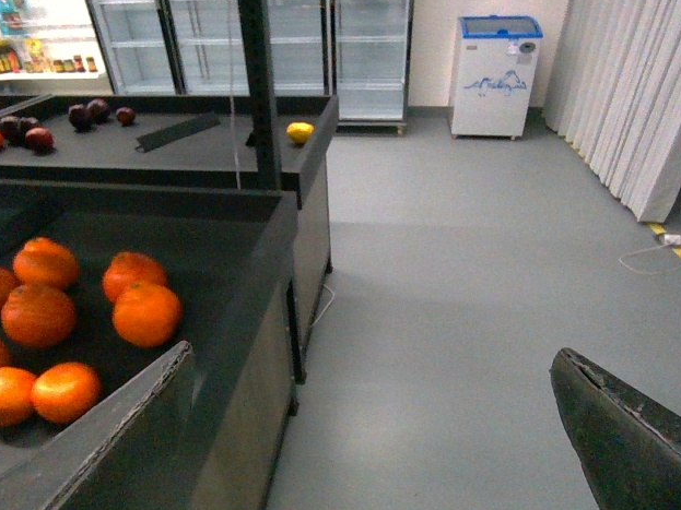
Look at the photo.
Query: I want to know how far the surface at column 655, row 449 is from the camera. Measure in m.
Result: 0.071 metres from the camera.
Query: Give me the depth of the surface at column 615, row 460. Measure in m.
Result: Depth: 0.080 metres.
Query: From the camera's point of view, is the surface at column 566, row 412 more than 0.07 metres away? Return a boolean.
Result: True
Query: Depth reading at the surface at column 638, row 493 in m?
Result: About 0.075 metres.
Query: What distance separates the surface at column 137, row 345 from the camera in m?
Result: I'd say 0.636 metres.
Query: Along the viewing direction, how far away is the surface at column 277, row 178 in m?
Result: 0.935 metres.
